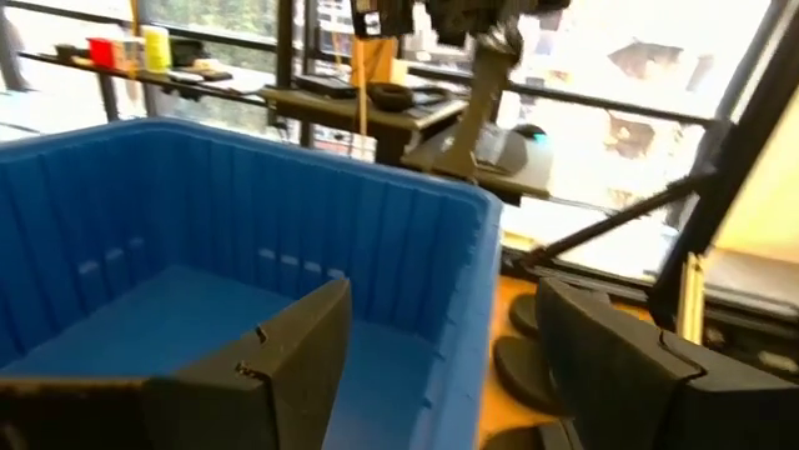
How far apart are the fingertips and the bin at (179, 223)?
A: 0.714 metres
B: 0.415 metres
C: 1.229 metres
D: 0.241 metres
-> B: 0.415 metres
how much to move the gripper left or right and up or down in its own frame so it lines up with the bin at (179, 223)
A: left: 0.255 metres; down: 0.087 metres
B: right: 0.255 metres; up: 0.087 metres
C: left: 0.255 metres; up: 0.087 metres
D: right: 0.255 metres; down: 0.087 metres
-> A: left: 0.255 metres; down: 0.087 metres
